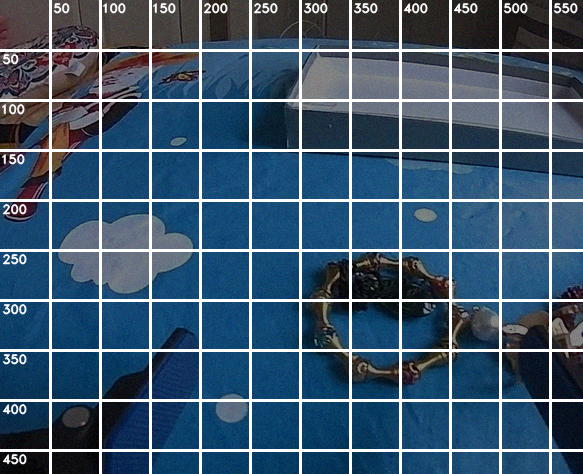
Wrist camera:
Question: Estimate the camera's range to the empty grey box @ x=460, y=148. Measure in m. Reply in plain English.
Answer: 0.255 metres from the camera.

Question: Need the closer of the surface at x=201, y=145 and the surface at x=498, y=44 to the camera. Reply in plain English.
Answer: It looks like the surface at x=201, y=145 is nearer.

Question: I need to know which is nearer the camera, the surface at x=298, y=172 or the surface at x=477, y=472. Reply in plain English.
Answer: Going with the surface at x=477, y=472.

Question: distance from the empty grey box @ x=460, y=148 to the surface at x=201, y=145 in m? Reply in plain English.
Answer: Roughly 0.190 metres.

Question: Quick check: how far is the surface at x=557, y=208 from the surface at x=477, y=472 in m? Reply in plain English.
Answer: I get 0.186 metres.

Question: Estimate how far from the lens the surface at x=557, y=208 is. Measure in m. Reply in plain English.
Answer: Roughly 0.223 metres from the viewpoint.

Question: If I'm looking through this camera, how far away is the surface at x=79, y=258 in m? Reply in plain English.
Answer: The camera is 0.213 metres from the surface at x=79, y=258.

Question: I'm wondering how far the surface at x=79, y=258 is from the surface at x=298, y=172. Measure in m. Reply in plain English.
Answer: It's about 0.150 metres.

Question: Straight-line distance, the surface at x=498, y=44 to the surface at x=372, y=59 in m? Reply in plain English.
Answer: Looks like 0.774 metres.

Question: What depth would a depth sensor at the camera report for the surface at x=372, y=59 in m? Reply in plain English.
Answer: The camera is 0.382 metres from the surface at x=372, y=59.

